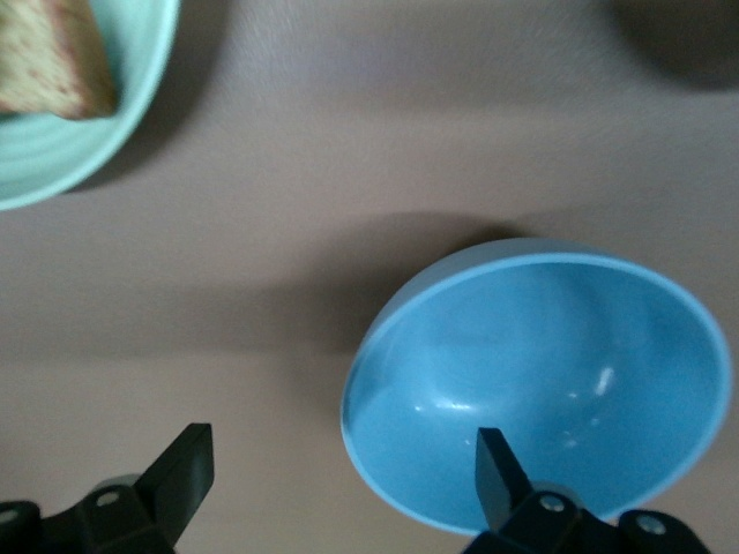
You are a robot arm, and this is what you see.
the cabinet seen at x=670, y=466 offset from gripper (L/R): Not in frame
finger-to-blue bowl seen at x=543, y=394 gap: 103 millimetres
